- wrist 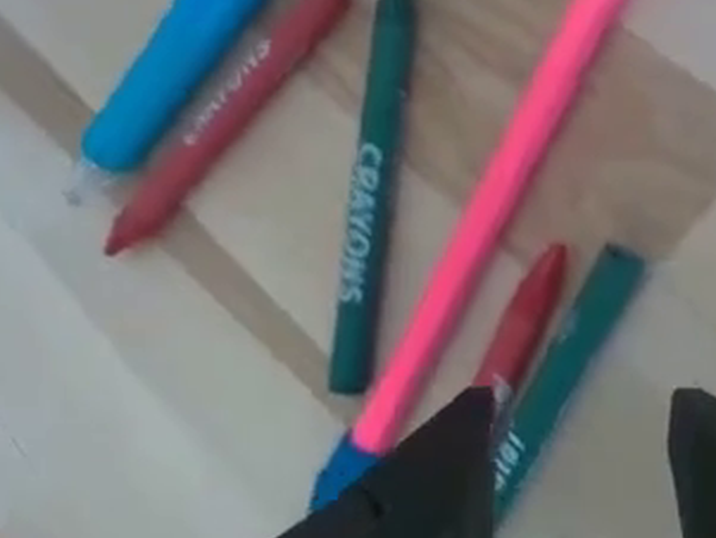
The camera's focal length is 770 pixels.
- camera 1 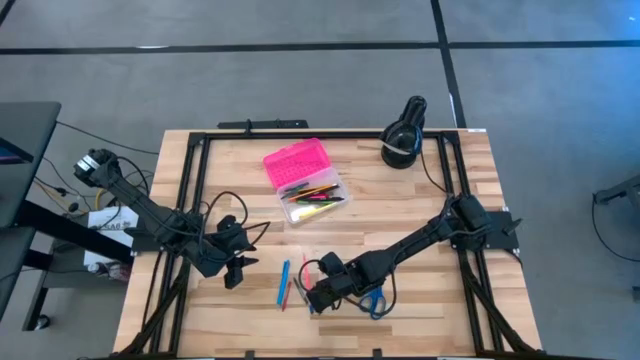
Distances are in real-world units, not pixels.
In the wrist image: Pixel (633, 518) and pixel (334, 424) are 6.7 cm apart.
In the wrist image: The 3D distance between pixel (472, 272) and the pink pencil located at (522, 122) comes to 2.9 cm.
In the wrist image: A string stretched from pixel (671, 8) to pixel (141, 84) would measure 11.7 cm.
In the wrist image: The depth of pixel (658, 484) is 13.0 cm.
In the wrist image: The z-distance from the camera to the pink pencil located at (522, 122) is 13.8 cm.
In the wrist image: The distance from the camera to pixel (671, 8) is 12.7 cm.
